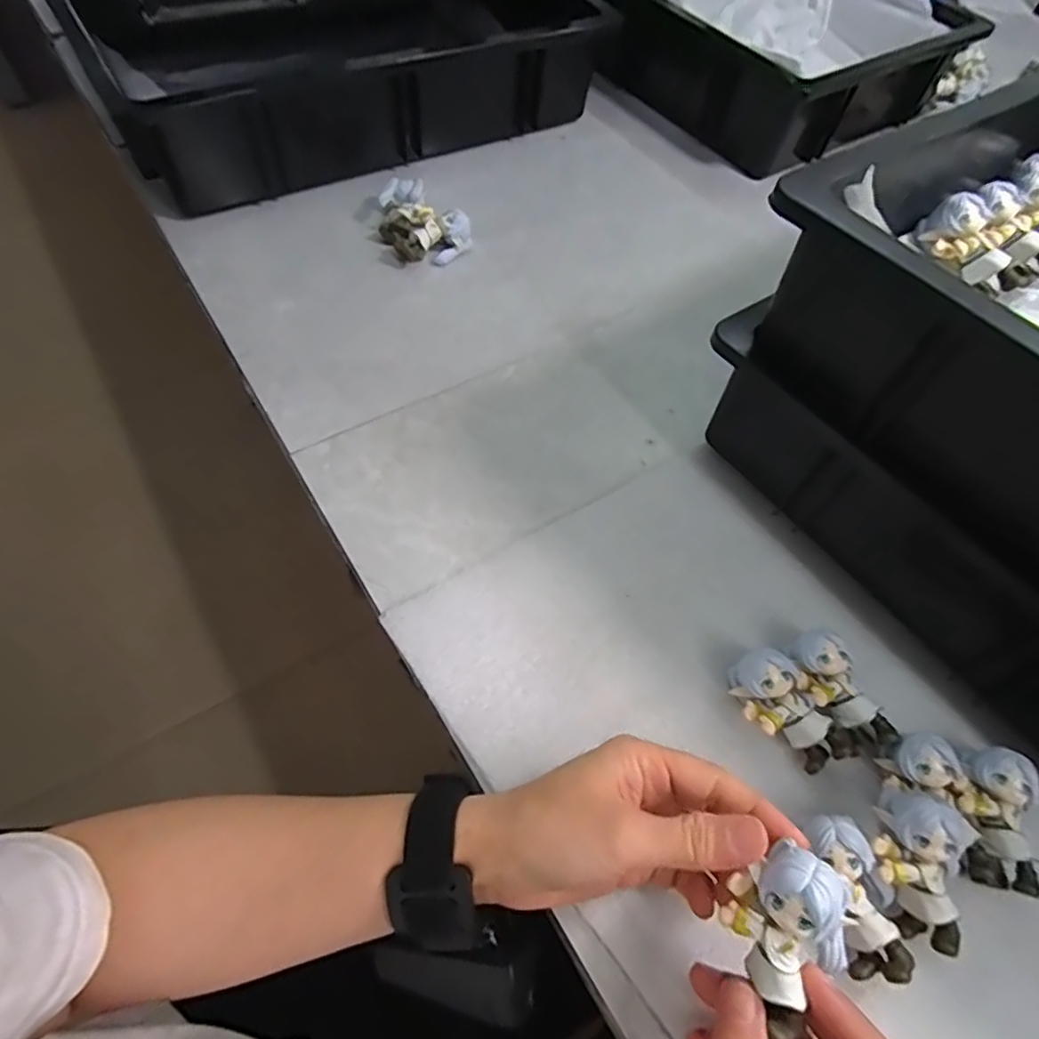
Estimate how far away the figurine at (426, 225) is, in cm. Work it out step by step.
Opposite edges: (377, 230), (471, 230)
Actual size ≈ 7.8 cm
Apparent size = 471 - 377 = 94 px
Focal length ≈ 610 px
Depth = focal length · actual size / apparent size = 610 · 7.8 / 94 = 50.6 cm
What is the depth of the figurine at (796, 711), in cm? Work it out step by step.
Opposite edges: (746, 653), (821, 770)
Actual size ≈ 7.1 cm
Apparent size = √((821 - 746)² + (770 - 653)²) = 139 px
Depth = focal length · actual size / apparent size = 610 · 7.1 / 139 = 31.2 cm
